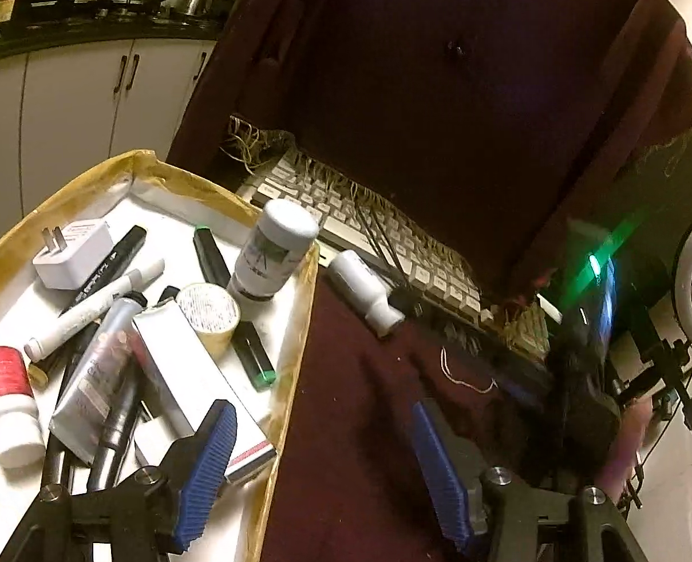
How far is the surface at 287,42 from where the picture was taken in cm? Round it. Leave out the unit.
30
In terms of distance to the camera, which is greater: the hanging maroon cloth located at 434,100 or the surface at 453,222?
surface at 453,222
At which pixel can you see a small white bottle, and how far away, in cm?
364,291, 32 cm
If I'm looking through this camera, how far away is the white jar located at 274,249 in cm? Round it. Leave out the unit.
21
